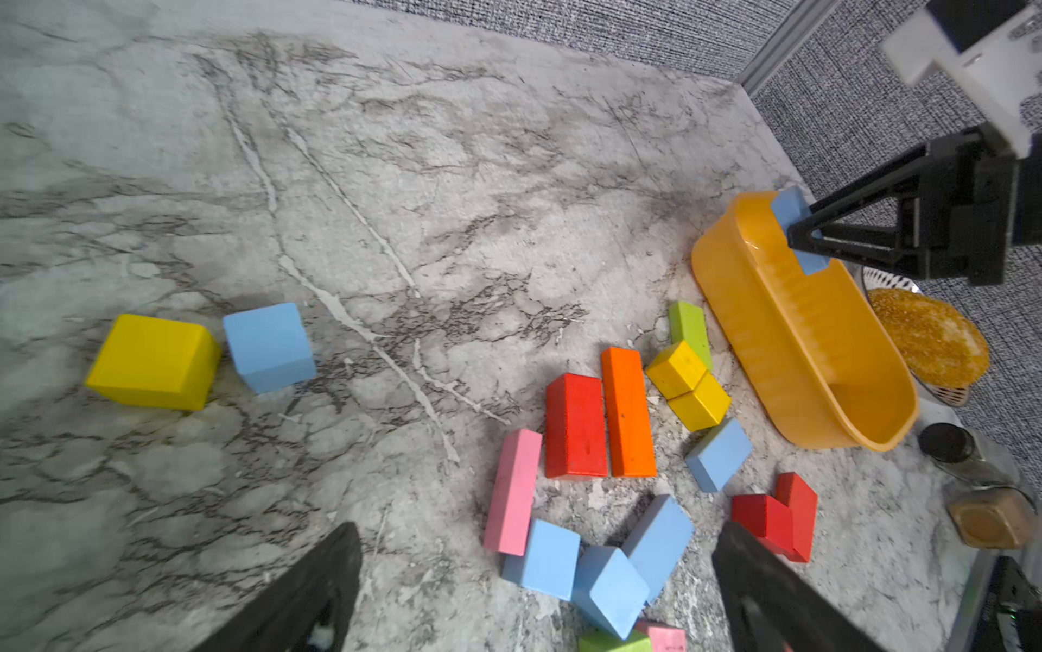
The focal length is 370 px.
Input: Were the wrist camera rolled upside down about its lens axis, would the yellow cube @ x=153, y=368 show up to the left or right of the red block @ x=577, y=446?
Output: right
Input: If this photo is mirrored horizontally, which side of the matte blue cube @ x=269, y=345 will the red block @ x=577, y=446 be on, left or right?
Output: left
